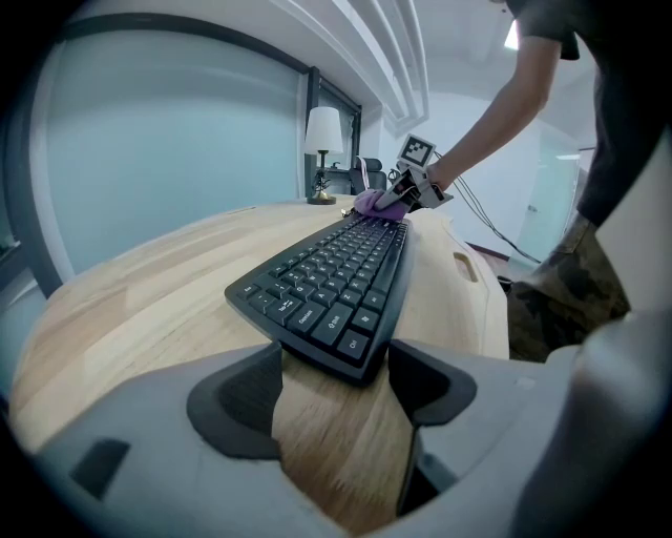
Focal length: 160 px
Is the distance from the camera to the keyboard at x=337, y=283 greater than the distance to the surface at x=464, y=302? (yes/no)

no

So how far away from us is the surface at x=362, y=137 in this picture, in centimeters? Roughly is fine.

159 centimeters

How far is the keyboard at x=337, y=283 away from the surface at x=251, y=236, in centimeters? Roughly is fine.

25 centimeters

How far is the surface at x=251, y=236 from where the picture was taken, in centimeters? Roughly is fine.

29 centimeters

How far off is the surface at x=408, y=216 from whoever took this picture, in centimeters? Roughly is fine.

54 centimeters

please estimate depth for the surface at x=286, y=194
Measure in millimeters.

1136 millimeters

